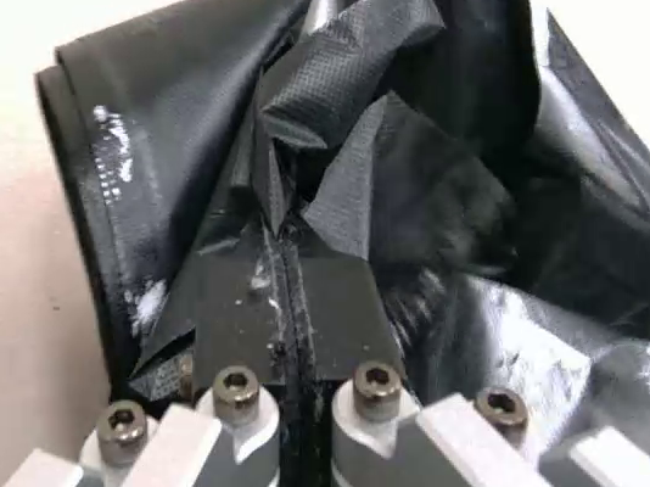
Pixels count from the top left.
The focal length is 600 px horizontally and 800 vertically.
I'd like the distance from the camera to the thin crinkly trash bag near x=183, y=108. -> 14.9 centimetres
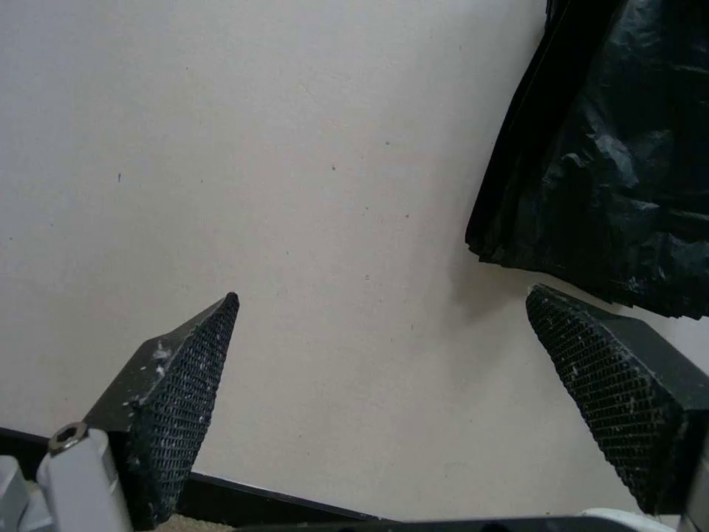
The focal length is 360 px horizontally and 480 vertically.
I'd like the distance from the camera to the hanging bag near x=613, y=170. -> 32.8 centimetres
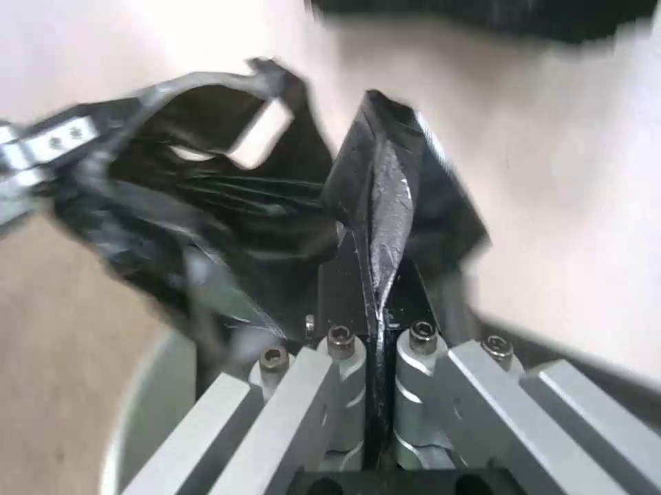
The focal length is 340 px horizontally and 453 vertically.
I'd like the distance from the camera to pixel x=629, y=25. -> 26.1 centimetres
